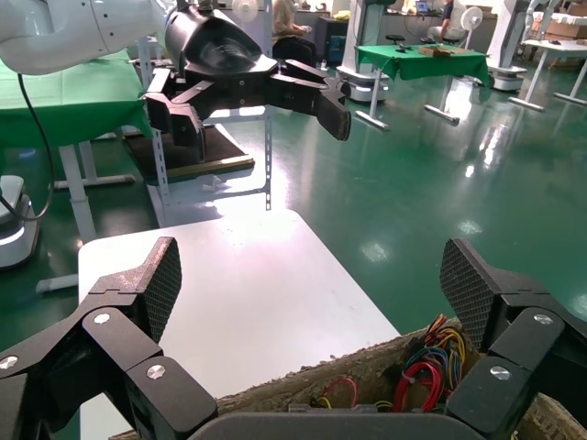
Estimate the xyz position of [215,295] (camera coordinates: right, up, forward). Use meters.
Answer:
(-0.157, -0.153, 0.802)

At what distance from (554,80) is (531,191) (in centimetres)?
358.4

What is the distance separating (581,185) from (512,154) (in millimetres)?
568

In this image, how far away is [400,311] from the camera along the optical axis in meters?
1.73

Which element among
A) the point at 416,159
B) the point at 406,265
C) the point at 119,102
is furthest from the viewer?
the point at 416,159

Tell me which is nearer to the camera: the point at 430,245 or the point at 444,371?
the point at 444,371

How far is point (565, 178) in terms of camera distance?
112.89 inches

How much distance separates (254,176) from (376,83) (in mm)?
2244

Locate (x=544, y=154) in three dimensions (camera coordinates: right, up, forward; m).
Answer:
(1.999, 0.523, 3.220)

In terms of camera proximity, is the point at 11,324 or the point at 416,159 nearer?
the point at 11,324

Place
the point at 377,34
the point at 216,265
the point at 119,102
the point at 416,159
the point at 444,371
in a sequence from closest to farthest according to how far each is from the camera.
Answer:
1. the point at 444,371
2. the point at 216,265
3. the point at 119,102
4. the point at 416,159
5. the point at 377,34

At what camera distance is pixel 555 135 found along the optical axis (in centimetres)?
361.0

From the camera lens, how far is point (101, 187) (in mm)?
2488

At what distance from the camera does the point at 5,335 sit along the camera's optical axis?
149.0 cm

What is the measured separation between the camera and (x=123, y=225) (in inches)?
84.68

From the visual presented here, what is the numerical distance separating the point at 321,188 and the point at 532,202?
1339mm

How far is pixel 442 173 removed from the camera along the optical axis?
9.389ft

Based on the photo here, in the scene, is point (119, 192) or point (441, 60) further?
point (441, 60)

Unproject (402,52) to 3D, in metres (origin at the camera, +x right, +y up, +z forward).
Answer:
(0.954, 1.474, 3.548)

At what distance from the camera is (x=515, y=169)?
295.5 cm

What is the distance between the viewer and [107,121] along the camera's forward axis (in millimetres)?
1396

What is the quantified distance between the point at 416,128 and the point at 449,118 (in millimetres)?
464

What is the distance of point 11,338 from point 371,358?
1606 mm
